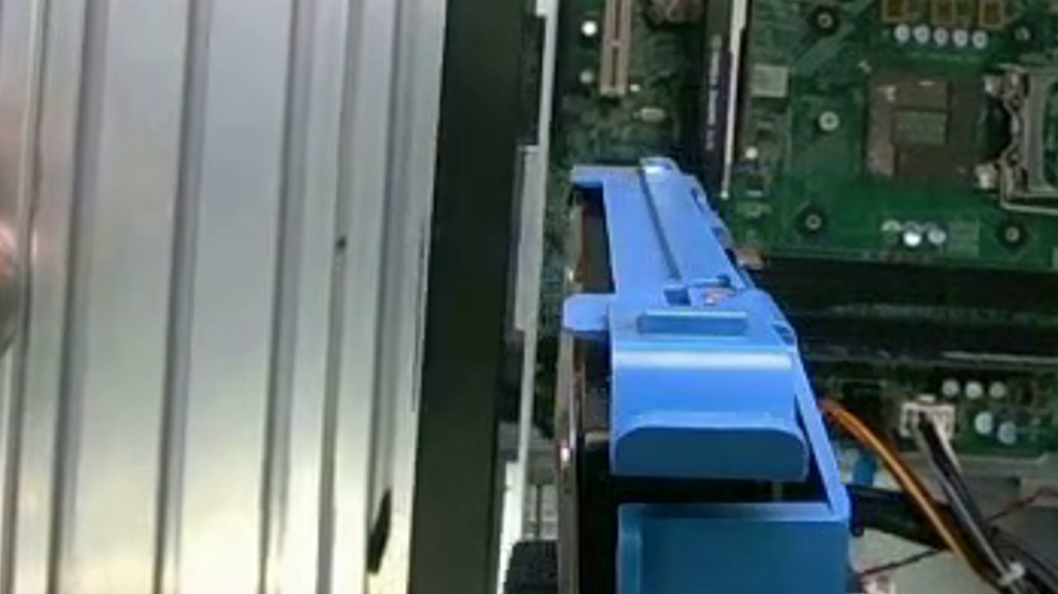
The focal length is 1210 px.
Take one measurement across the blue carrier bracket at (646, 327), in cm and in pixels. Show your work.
Actual size ≈ 2.3 cm
Endpoints: (568, 335), (780, 316)
Size in the image = √((780 - 568)² + (335 - 316)²) = 213 px
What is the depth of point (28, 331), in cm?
45.6
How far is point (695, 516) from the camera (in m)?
0.10
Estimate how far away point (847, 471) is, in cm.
40.7
